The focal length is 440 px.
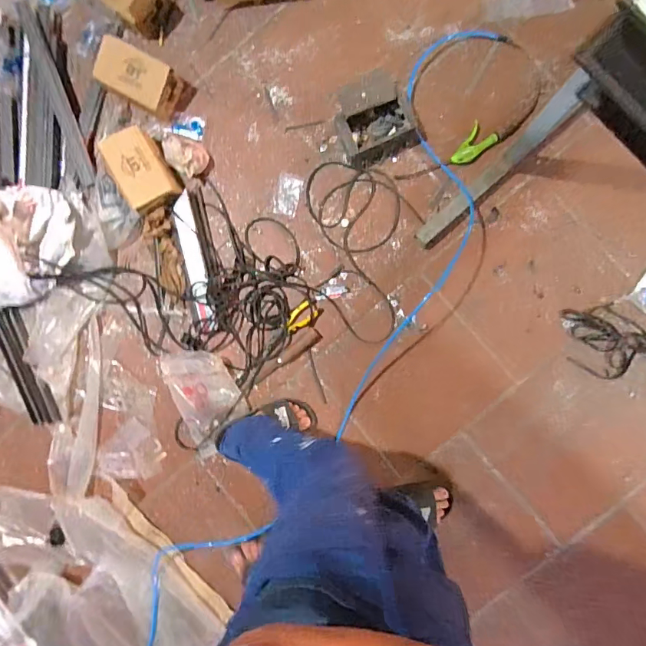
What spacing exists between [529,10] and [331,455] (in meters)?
1.241

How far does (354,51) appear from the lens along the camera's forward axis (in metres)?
1.198

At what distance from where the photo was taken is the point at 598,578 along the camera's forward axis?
46.18 inches

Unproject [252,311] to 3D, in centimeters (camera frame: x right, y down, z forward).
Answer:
(-19.1, -3.0, 120.4)

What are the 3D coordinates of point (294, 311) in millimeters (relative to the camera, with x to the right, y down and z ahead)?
(-78, -32, 1196)

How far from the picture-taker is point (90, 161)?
1.230 metres

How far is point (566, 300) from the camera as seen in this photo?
115.8cm

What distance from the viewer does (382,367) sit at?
119.9 cm

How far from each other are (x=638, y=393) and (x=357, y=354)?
0.731 m

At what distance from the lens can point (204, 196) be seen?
1212 mm

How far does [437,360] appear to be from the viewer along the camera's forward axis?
1196 mm

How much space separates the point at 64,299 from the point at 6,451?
45.2cm

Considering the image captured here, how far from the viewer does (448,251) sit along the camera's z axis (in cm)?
116.5

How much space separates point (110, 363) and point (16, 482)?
424 millimetres

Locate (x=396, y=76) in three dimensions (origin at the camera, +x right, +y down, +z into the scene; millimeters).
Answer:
(196, -661, 1183)

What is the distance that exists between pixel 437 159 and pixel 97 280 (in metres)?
0.985

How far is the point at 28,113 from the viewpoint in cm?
122.8

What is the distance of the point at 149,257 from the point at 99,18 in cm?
67.1
